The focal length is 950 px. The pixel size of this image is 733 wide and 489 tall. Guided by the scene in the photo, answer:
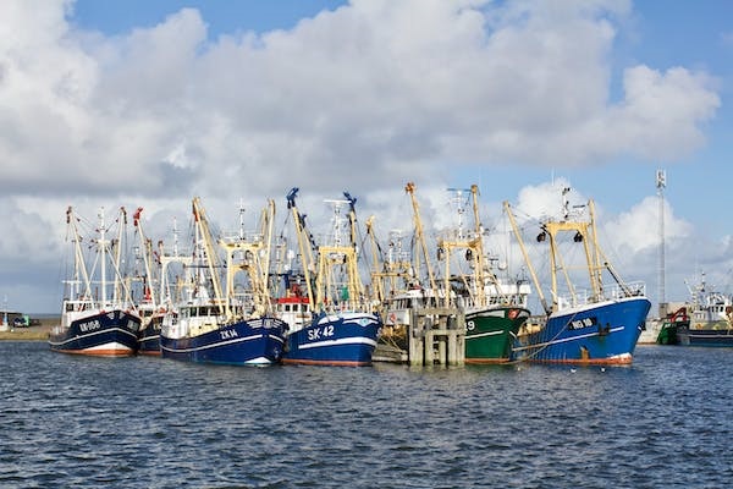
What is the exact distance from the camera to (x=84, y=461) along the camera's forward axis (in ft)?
125

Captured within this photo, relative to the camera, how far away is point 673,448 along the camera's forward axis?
137 ft

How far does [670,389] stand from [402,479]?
41115 mm

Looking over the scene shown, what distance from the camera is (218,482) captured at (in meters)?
34.1

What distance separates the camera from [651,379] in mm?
77688

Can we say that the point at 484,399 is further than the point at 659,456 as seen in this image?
Yes

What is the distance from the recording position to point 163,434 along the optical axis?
44719 mm

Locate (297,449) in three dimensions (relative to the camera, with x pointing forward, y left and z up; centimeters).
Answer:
(4081, 297, -882)

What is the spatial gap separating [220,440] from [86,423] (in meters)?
9.73

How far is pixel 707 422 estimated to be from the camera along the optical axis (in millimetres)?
50688

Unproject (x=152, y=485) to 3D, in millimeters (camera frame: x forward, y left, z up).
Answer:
(33500, 7581, -8532)

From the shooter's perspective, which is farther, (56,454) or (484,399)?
(484,399)

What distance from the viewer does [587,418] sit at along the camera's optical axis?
5056 cm

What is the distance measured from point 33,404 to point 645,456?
37.6 meters

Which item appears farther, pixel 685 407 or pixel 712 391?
pixel 712 391

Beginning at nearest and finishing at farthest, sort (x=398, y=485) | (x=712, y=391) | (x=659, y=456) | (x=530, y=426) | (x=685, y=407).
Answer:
(x=398, y=485) → (x=659, y=456) → (x=530, y=426) → (x=685, y=407) → (x=712, y=391)

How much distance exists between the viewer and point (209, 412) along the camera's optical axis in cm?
5319

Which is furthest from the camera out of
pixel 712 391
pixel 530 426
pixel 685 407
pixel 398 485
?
pixel 712 391

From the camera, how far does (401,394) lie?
62062 mm

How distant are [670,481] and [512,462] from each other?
6097 millimetres

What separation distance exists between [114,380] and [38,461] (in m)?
37.4

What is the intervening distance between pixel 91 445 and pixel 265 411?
524 inches

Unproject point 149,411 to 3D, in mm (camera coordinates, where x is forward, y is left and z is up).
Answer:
(53688, 12288, -9450)
